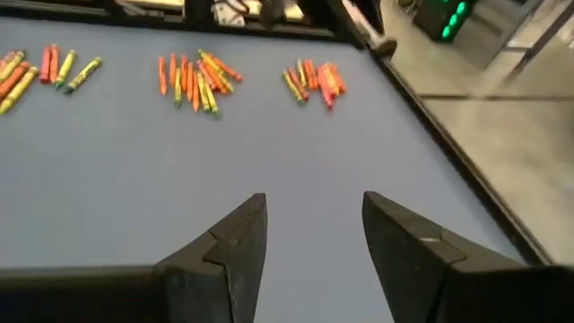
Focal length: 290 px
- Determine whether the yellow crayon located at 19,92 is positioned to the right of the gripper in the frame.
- No.
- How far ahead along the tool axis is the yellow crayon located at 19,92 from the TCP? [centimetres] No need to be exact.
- ~28 centimetres.
